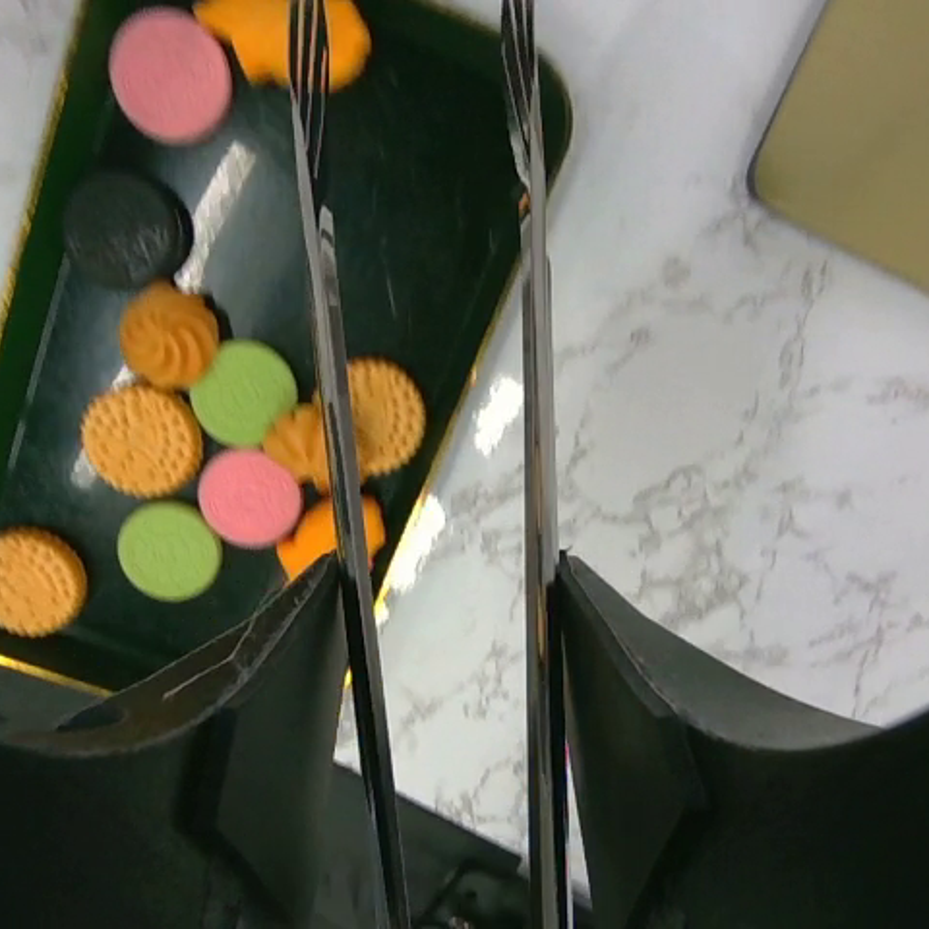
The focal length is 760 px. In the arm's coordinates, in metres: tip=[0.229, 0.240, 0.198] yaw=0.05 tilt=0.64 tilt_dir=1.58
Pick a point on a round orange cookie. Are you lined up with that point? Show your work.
Round orange cookie: pixel (171, 329)
Going straight down, the gripper lands at: (438, 422)
Offset right in the image ≈ -0.104 m
Offset up in the image ≈ 0.039 m
Image right, in the arm's axes = (cos(yaw), sin(yaw)) = (cos(0.05), sin(0.05)) = (0.999, 0.050)
Image up, in the arm's axes = (-sin(yaw), cos(yaw)) = (-0.050, 0.999)
Move = offset right · image right + offset up · image up = -0.104 · (0.999, 0.050) + 0.039 · (-0.050, 0.999) = (-0.106, 0.034) m
Goal = tip + move = (0.229, 0.240) + (-0.106, 0.034) = (0.123, 0.274) m
Length of the move = √((-0.106)² + 0.034²) = 0.111 m
Lined up (within 0.02 m)? 0.111 ≥ 0.02, so no
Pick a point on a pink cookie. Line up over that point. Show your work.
Pink cookie: pixel (248, 494)
Going straight down, the gripper lands at: (438, 422)
Offset right in the image ≈ -0.082 m
Offset up in the image ≈ -0.031 m
Image right, in the arm's axes = (cos(yaw), sin(yaw)) = (cos(0.05), sin(0.05)) = (0.999, 0.050)
Image up, in the arm's axes = (-sin(yaw), cos(yaw)) = (-0.050, 0.999)
Move = offset right · image right + offset up · image up = -0.082 · (0.999, 0.050) + (-0.031) · (-0.050, 0.999) = (-0.080, -0.035) m
Goal = tip + move = (0.229, 0.240) + (-0.080, -0.035) = (0.149, 0.205) m
Length of the move = √((-0.080)² + (-0.035)²) = 0.087 m
Already lined up (within 0.02 m)? 0.087 ≥ 0.02, so no
